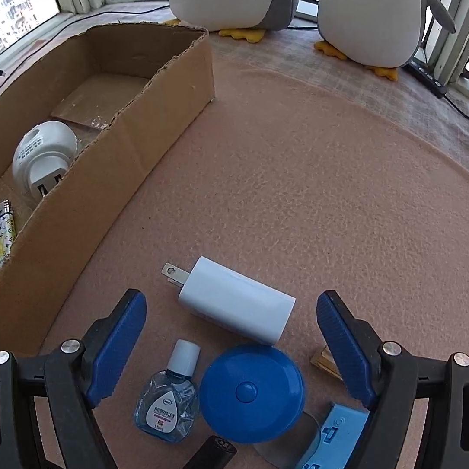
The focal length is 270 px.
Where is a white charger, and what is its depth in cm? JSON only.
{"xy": [249, 308], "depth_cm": 10.5}
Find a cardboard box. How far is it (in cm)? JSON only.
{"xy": [129, 86], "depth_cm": 22.2}
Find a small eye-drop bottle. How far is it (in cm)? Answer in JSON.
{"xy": [167, 406], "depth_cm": 10.1}
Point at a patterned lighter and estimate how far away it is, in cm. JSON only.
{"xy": [2, 215], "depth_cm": 15.1}
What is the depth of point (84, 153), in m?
0.11
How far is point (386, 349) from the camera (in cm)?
6.7
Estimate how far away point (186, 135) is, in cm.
19.3
